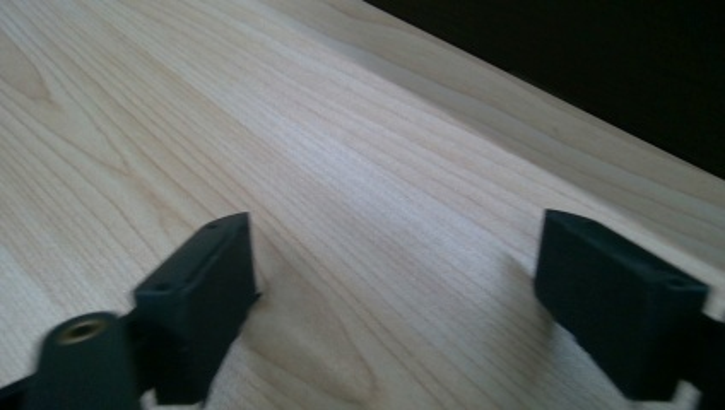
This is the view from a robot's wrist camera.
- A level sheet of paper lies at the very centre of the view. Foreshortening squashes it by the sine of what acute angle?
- 62°
